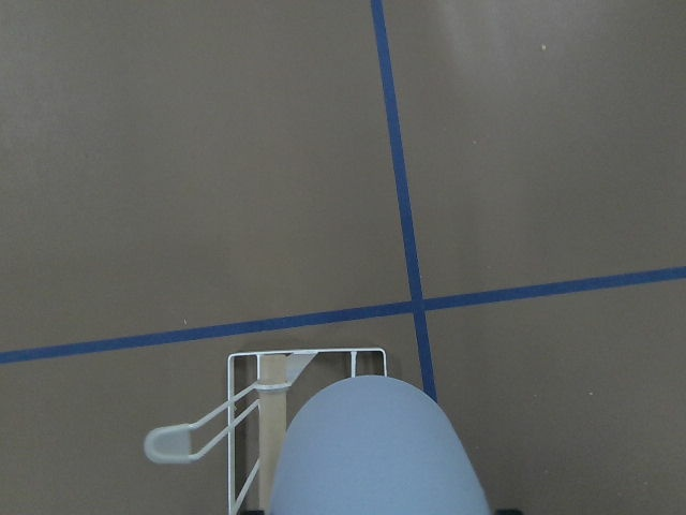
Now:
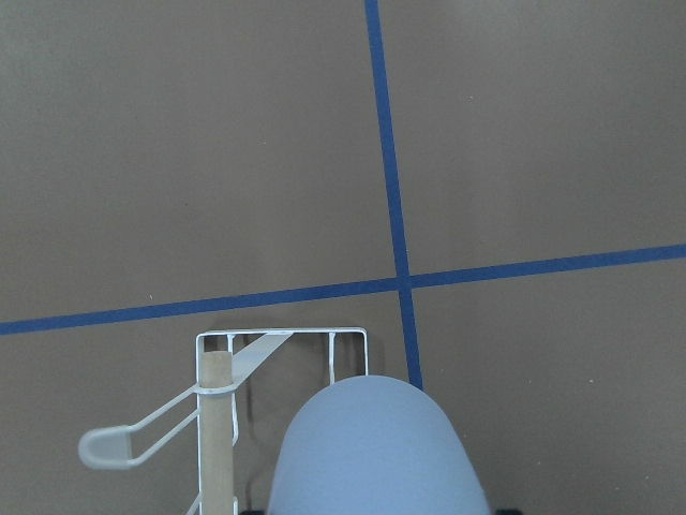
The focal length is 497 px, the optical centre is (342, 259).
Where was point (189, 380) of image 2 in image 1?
[222, 397]
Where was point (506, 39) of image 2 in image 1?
[503, 91]
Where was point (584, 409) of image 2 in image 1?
[586, 420]
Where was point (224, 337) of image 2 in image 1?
[254, 357]
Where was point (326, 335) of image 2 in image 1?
[348, 354]
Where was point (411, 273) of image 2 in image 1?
[424, 297]
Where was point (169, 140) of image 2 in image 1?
[205, 179]
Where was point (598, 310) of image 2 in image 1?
[594, 329]
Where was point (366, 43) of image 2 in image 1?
[380, 95]
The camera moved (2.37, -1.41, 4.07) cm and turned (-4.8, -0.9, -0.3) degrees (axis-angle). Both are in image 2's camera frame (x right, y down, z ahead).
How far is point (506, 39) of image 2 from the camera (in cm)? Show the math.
Match in image 1: (503, 91)
Lens distortion: small
Corrected for the turn = (503, 91) rotated by (4.8, 0.9, 0.3) degrees = (518, 43)
Disparity in x = 518 − 506 = 12 px
Pixels from centre = 518 − 342 = 176 px
Depth = (focal length × move right − pixels from centre × move ahead) ÷ disparity = (497 × 2.37 − 176 × 4.07) ÷ 12 = (1177.89 − 716.32) ÷ 12 = 461.57 ÷ 12 = 38.5 cm
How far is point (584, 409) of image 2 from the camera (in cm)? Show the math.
Match in image 1: (586, 420)
Lens distortion: small
Corrected for the turn = (586, 420) rotated by (4.8, 0.9, 0.3) degrees = (589, 377)
Disparity in y = 377 − 409 = -32 px
Pixels from centre = 377 − 259 = 118 px
Depth = (focal length × move down − pixels from centre × move ahead) ÷ disparity = (497 × (-1.41) − 118 × 4.07) ÷ (-32) = (-700.77 − 480.26) ÷ (-32) = -1181.03 ÷ (-32) = 36.9 cm
